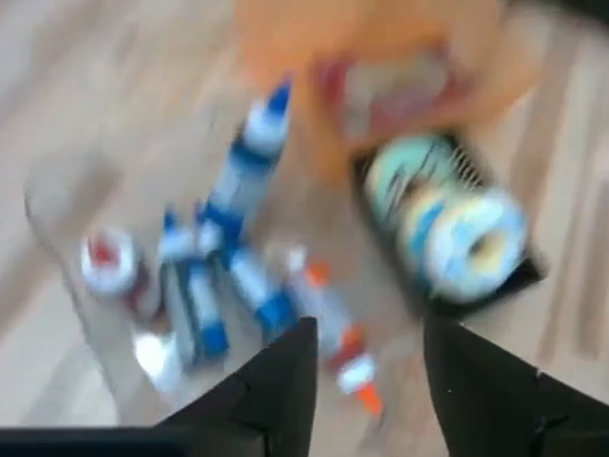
In standard image coordinates, is the x value of the white frosted donut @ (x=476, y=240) less than half the image width?
no
A puck slides from the black slotted basket @ (x=428, y=305) horizontally toward the right border of the image. Will it go over the image's central vertical line?
no
Would panning the wrist camera slightly right bring the white frosted donut nearer the image centre?
yes
Suppose the black slotted basket @ (x=428, y=305) gets flicked horizontally so it leaves the picture as soon as possible. Does it go left or right?
right
